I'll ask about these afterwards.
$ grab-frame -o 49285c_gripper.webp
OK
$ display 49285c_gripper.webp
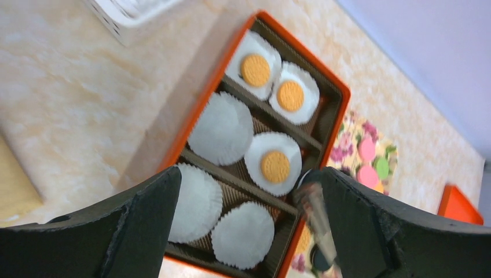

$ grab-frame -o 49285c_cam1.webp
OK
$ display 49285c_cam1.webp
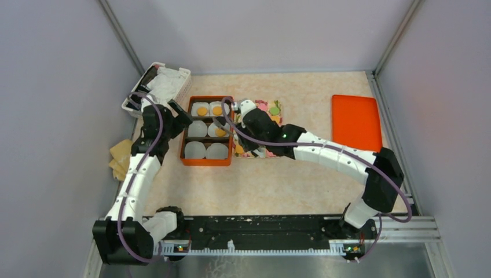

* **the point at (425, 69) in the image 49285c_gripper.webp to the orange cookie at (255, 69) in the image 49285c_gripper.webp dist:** 0.444m.
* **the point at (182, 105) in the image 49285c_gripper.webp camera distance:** 0.329m.
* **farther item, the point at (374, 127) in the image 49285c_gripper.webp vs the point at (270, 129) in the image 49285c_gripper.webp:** The point at (374, 127) in the image 49285c_gripper.webp.
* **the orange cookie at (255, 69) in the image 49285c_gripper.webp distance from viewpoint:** 0.368m.
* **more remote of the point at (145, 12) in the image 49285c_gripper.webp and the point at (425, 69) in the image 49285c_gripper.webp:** The point at (425, 69) in the image 49285c_gripper.webp.
